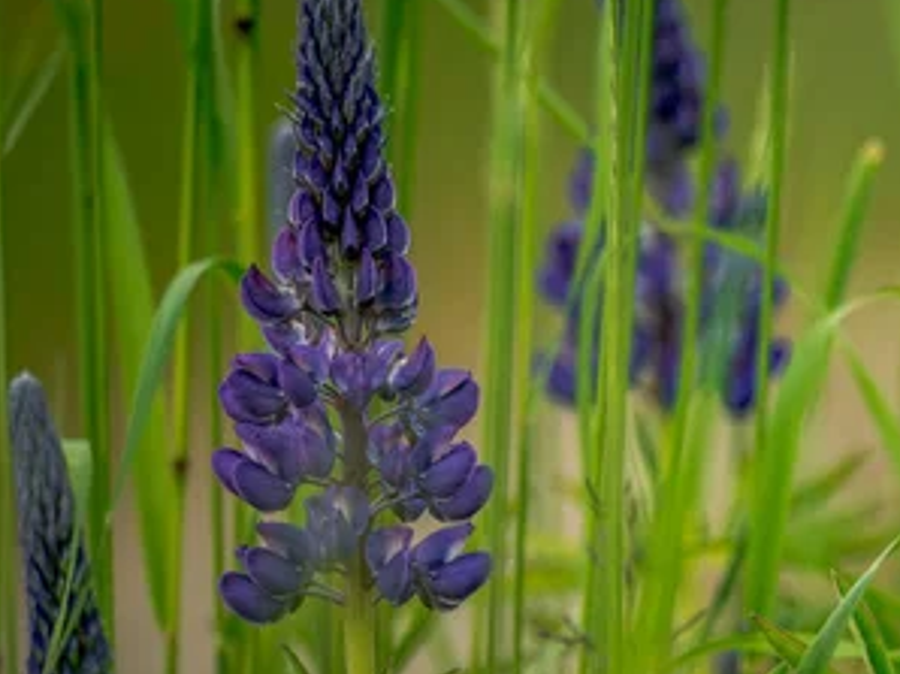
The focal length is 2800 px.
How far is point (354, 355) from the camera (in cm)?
74.7
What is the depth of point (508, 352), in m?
0.876
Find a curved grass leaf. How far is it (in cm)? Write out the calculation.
Position in the image: (161, 355)
Edges: (107, 509), (203, 258)
Span in the image = √((203 − 107)² + (509 − 258)²) = 269 px
True span ≈ 7.7 cm
Depth = focal length × true span / span in the image = 2800 × 7.7 / 269 = 80.1 cm
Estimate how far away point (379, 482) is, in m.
0.756
